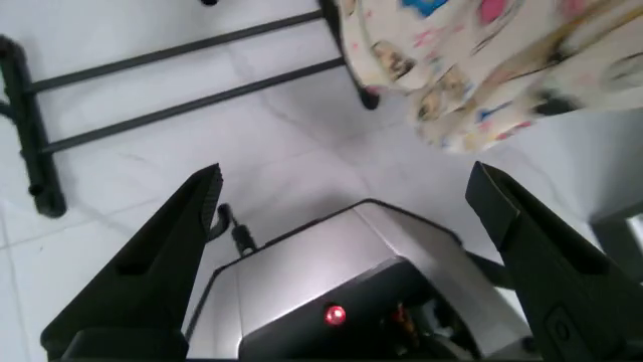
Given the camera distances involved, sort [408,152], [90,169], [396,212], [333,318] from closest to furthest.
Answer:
1. [333,318]
2. [396,212]
3. [90,169]
4. [408,152]

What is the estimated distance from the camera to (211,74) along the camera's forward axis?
0.761 m

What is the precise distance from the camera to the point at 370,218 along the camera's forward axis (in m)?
0.469

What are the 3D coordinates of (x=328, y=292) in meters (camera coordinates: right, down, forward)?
(0.012, 0.145, 0.436)

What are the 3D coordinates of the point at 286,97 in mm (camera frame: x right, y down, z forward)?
(-76, -207, 778)

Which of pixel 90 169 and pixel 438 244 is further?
pixel 90 169

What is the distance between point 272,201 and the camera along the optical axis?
2.344ft

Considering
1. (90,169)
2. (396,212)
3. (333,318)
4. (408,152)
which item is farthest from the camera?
(408,152)

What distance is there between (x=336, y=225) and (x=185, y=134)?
441 millimetres

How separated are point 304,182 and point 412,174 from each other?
0.260 meters

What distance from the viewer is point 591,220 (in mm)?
823

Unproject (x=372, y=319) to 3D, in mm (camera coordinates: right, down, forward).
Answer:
(73, 186, 447)

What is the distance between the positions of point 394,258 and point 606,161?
803 mm

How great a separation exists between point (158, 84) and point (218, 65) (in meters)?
0.142

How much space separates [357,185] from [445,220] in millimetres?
225

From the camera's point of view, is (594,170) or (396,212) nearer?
(396,212)

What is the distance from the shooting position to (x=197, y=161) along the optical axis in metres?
0.707

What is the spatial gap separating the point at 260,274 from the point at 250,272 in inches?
0.53

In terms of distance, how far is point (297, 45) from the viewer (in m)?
0.816

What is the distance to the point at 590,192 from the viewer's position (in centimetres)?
84.1

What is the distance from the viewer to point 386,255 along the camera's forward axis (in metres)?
0.461

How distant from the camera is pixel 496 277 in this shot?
50.2 cm

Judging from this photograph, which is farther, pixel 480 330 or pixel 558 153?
pixel 558 153
